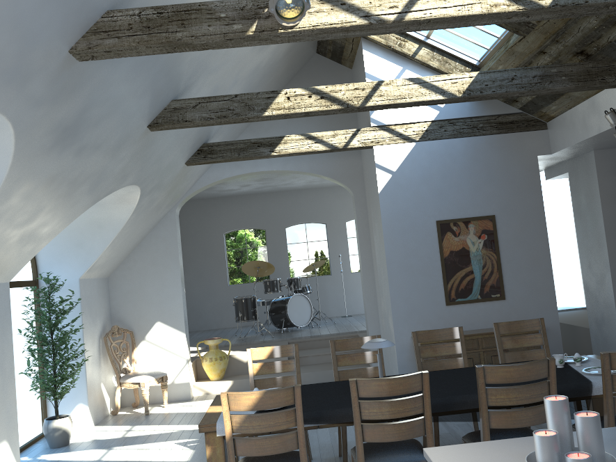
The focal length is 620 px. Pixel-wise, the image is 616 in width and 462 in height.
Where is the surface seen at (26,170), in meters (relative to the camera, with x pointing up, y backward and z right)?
(0.43, -4.36, -1.99)

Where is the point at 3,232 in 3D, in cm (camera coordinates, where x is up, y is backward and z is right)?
(-1, -480, -237)

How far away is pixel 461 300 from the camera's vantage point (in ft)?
24.8

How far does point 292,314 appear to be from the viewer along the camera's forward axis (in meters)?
11.5

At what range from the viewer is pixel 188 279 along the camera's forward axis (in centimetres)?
1390

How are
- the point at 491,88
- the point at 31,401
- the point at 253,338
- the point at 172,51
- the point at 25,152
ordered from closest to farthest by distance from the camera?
the point at 172,51
the point at 25,152
the point at 491,88
the point at 31,401
the point at 253,338

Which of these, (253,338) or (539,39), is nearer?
(539,39)

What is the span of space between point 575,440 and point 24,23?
3.23 m

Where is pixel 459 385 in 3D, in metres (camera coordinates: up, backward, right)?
(-1.08, -4.37, 1.06)

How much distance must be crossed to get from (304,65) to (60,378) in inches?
209

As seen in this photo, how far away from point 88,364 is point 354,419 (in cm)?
502

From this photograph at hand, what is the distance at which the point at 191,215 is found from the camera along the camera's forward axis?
14.0 metres

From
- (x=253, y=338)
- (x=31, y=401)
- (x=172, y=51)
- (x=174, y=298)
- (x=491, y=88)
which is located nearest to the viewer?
(x=172, y=51)

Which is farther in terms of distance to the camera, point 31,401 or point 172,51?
point 31,401

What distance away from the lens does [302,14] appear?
346 centimetres

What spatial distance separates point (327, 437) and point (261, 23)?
4.09 metres

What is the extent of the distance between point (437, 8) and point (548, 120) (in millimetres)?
4490

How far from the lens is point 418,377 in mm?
3590

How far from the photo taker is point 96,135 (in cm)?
488

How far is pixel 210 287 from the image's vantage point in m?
13.9

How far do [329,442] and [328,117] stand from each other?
4.77 m

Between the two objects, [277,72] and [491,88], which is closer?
[491,88]

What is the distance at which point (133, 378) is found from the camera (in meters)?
8.04
